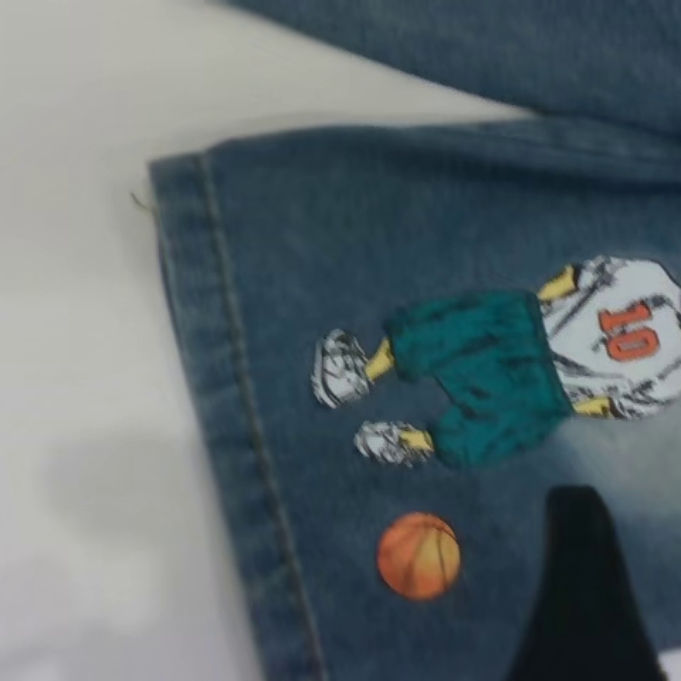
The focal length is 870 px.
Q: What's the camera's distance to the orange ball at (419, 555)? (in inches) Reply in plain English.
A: In camera coordinates, the orange ball at (419, 555) has a depth of 10.3 in.
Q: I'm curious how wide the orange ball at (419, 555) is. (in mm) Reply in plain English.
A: From the image, the width of the orange ball at (419, 555) is estimated at 25 mm.
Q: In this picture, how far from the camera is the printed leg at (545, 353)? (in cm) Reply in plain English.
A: The camera sees the printed leg at (545, 353) at a depth of 28.2 cm.
